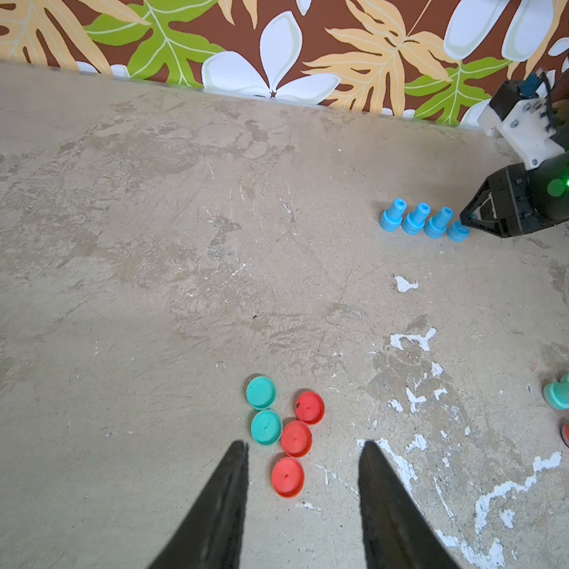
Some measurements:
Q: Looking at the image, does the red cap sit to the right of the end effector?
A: no
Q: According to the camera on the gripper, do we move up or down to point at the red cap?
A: Down, in the camera frame.
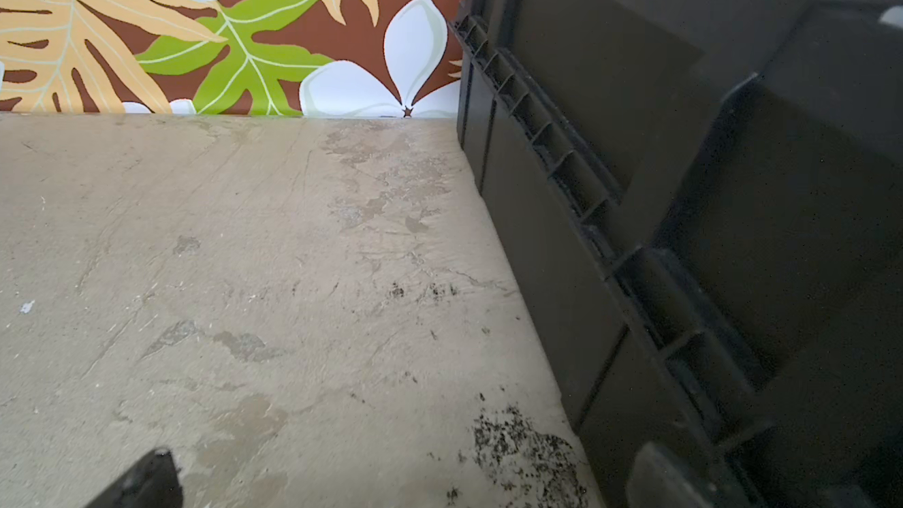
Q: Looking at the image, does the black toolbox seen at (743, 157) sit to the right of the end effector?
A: yes
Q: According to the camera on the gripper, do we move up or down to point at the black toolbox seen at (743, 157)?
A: Up, in the camera frame.
